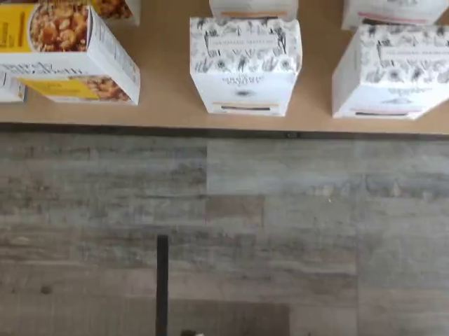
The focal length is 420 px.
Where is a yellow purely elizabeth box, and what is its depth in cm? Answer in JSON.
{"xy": [58, 47], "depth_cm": 46.7}
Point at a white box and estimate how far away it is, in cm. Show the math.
Position in the image: (247, 61)
Opposite edges: (190, 66), (300, 67)
Apparent size = sqrt((300 - 190)**2 + (67 - 66)**2) = 110 px
Physical size ~ 12.2 cm
Distance from the camera = focal length * physical size / apparent size = 420 * 12.2 / 110 = 46.6 cm
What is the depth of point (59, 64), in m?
0.496
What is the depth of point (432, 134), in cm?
63.6
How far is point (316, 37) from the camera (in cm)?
65.5
